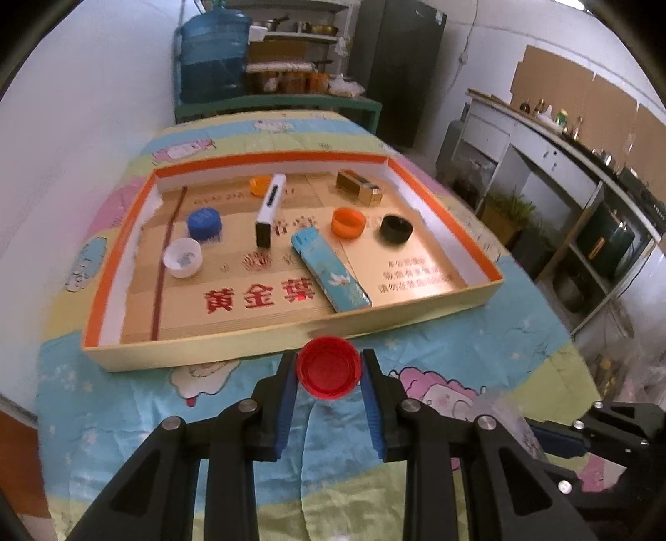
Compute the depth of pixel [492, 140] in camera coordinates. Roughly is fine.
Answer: Approximately 942 mm
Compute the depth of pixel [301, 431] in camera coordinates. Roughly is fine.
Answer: Approximately 119 mm
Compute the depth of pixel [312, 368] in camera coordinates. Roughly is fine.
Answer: Approximately 118 mm
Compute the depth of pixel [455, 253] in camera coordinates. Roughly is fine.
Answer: Approximately 223 mm
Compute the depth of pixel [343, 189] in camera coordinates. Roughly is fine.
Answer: Approximately 274 mm
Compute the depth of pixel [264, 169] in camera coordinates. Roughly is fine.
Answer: Approximately 269 mm
